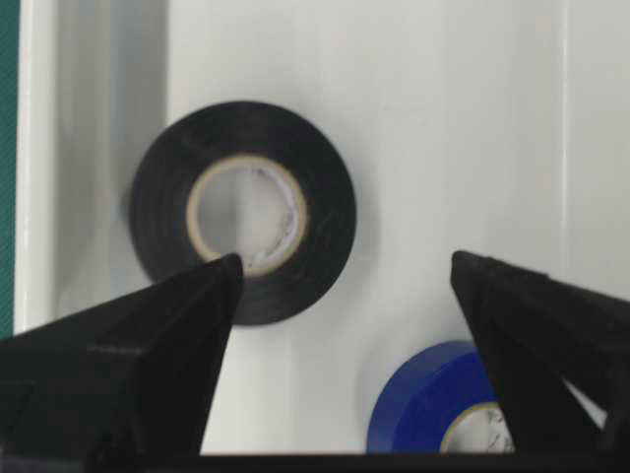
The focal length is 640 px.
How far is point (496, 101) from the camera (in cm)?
25.4
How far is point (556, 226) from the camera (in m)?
0.259
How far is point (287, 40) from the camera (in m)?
0.228
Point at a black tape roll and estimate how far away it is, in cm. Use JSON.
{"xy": [220, 132], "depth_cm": 20.0}
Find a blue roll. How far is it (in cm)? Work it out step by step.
Location: (443, 381)
Edges: (397, 371), (448, 428)
Apparent size = √((448 − 397)² + (428 − 371)²) = 76 px
True size ≈ 2.7 cm
Depth = focal length × true size ÷ apparent size = 640 × 2.7 ÷ 76 = 22.7 cm
